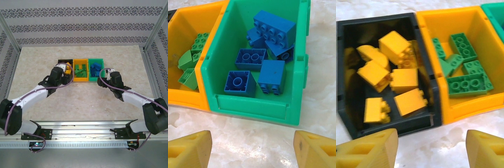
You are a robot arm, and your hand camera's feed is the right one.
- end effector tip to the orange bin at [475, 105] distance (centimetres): 12.7
